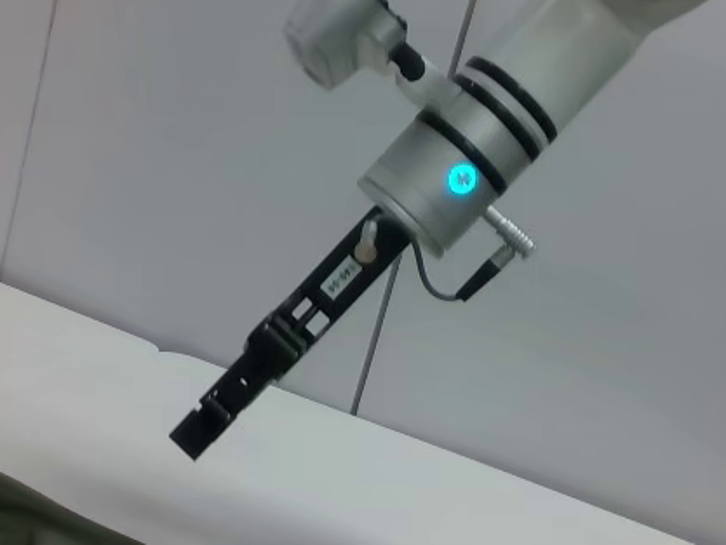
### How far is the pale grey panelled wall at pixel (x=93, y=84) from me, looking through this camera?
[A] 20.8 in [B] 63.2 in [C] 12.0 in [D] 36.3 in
D

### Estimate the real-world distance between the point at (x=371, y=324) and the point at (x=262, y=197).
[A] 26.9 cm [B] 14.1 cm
B

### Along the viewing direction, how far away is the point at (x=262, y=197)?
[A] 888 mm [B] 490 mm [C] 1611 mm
A

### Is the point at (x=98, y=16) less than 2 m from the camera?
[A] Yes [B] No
A

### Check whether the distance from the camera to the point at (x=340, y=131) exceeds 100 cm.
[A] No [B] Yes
A

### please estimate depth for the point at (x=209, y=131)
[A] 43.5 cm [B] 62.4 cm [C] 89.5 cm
C

